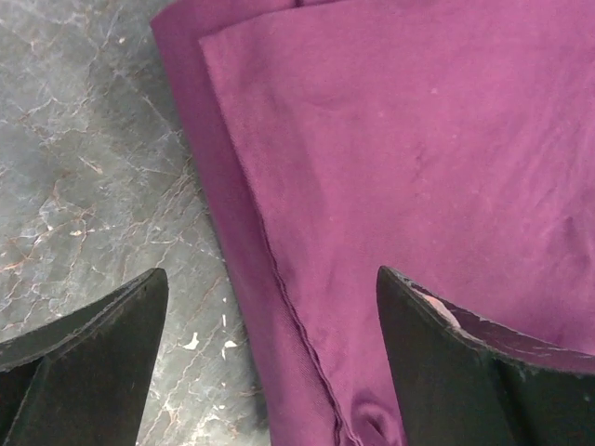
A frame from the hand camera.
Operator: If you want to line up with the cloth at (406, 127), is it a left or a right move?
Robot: right
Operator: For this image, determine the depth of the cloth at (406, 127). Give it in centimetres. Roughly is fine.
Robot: 23 cm
